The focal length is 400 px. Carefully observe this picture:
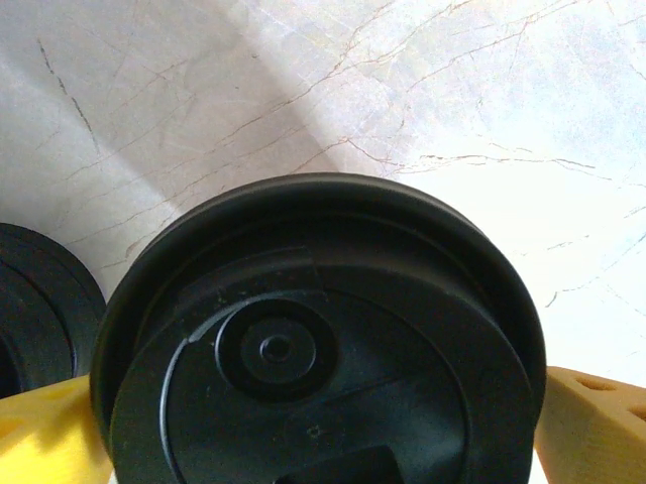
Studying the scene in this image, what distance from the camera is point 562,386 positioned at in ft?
0.250

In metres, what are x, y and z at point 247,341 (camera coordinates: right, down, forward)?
(-0.011, 0.015, 0.062)

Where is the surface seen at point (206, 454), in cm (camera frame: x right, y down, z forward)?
(-1.9, 3.5, 6.6)

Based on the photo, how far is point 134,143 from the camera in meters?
0.165

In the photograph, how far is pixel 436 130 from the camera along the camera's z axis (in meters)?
0.169

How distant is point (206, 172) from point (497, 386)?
14.2 cm

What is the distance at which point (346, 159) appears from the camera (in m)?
0.171

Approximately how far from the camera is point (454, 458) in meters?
0.067

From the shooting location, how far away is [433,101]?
16.6cm

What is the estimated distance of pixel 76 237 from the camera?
0.176 meters

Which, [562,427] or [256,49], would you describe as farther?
[256,49]

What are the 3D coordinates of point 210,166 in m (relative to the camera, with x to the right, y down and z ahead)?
(-0.046, -0.033, 0.169)

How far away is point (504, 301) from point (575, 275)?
15.6 cm

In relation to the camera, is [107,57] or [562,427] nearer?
[562,427]

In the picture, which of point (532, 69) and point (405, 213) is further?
point (532, 69)

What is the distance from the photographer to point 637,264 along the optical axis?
0.637ft

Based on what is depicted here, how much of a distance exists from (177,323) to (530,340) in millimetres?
61

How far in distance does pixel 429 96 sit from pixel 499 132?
1.38 inches

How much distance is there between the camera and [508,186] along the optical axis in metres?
0.178

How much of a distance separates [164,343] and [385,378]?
0.113 feet

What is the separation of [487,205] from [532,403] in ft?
0.430
